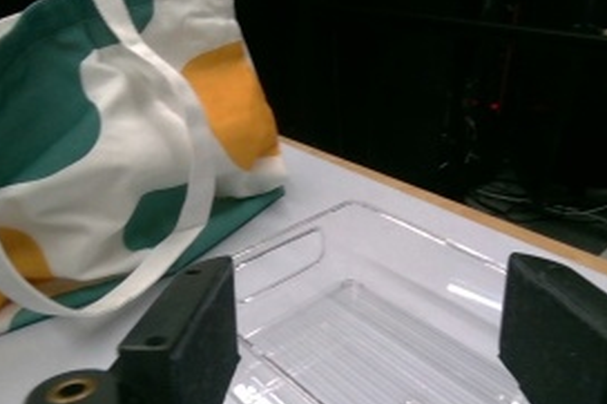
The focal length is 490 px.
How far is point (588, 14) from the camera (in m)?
1.735
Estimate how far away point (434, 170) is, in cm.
179.7
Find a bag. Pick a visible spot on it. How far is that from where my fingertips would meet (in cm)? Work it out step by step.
Where the fingertips would meet: at (367, 291), depth ~ 11.2 cm
Bag: at (47, 168), depth ~ 33.8 cm
Ahead = object depth - fingertip depth = 33.8 - 11.2 = 22.6 cm
Right of the fingertips ~ -20.6 cm
Down from the fingertips ~ -7.0 cm
Straight-line distance = sqrt(ahead**2 + right**2 + down**2) = sqrt(22.6**2 + (-20.6)**2 + (-7.0)**2) = 31.4 cm
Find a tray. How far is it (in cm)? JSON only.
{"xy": [393, 398], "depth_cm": 32.0}
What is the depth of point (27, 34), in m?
0.341
